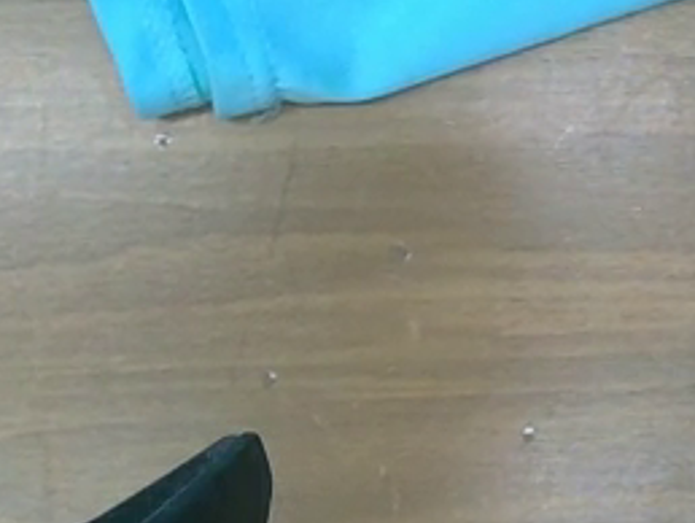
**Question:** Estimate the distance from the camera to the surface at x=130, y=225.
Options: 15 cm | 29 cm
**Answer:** 29 cm

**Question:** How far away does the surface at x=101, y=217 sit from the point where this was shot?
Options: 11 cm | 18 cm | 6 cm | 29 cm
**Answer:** 29 cm

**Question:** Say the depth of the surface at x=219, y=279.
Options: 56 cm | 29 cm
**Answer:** 29 cm

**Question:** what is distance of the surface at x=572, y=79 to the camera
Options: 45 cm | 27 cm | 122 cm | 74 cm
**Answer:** 27 cm

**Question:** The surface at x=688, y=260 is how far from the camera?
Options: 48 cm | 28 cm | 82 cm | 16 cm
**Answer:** 28 cm

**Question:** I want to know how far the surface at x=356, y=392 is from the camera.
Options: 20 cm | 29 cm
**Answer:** 29 cm

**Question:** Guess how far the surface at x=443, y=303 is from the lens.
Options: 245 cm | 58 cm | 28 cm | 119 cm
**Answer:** 28 cm

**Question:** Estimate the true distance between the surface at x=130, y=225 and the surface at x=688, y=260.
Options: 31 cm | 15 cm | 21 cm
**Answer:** 15 cm

